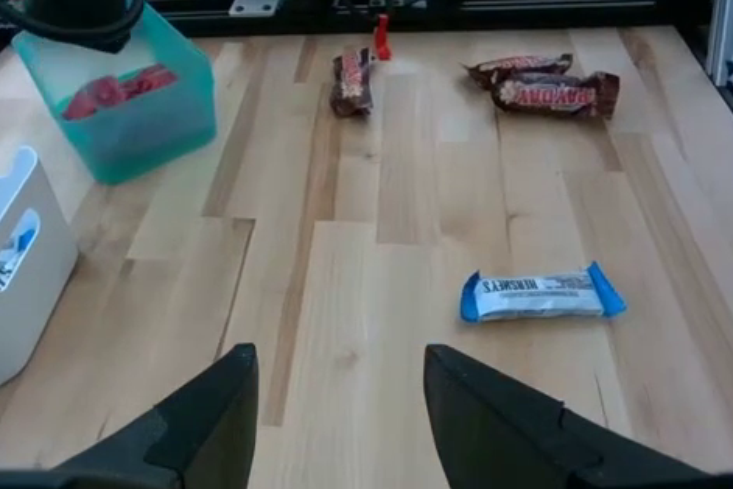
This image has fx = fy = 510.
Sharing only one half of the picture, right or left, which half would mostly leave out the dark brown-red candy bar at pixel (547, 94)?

left

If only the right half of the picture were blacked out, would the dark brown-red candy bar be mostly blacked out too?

yes

